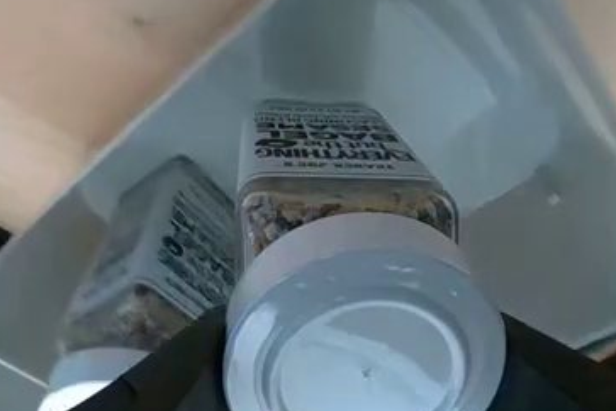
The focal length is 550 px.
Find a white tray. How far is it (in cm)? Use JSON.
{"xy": [418, 28], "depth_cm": 19.0}
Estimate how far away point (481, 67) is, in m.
0.198
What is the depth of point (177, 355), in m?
0.078
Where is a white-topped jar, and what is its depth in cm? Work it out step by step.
Position in the image: (365, 352)
Edge pixels: (236, 285), (483, 297)
Size in the image = sqrt((483 - 236)**2 + (297 - 285)**2) = 247 px
True size ~ 3.7 cm
Distance = focal length * true size / size in the image = 550 * 3.7 / 247 = 8.2 cm
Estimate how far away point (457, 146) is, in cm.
21.8
